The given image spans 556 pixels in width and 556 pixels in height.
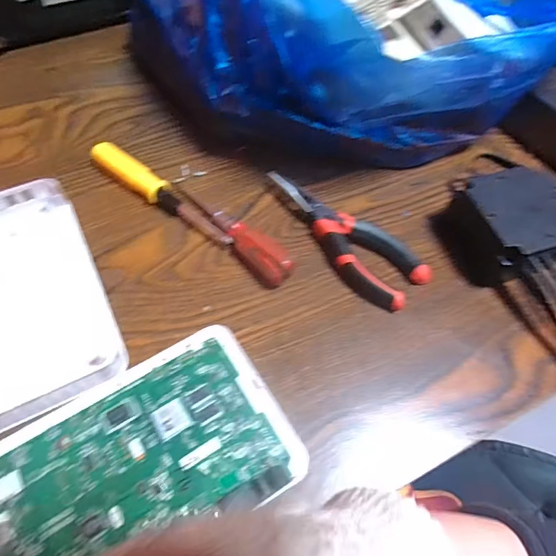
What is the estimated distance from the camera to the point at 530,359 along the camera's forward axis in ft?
1.052

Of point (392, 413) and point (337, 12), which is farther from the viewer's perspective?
point (392, 413)

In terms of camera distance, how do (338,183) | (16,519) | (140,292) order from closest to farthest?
(16,519), (140,292), (338,183)

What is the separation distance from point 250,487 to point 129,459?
7.7 cm

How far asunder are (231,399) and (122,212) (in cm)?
19.1

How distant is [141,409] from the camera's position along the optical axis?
0.898ft

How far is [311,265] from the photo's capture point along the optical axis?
348 millimetres

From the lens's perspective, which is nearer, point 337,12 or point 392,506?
point 392,506

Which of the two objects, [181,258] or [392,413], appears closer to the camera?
[392,413]

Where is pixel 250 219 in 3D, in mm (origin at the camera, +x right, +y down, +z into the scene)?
(-24, -51, 370)

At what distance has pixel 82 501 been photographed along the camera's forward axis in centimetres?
24.8

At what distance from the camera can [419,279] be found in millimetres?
339

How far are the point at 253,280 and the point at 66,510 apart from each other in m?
0.193

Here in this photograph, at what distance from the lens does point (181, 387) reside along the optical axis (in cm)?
28.2

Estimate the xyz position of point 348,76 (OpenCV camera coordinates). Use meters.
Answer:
(0.051, -0.145, 0.306)

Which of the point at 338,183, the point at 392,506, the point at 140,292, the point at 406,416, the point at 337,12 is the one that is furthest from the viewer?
the point at 338,183

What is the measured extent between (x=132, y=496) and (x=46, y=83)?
50.7 centimetres

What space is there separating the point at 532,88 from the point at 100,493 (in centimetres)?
48.3

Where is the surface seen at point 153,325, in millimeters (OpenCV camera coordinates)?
(-92, 35, 313)

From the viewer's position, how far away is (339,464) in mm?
273

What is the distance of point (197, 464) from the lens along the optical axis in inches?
10.28

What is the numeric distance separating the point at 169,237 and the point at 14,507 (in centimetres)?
21.0

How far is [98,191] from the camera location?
1.227 feet
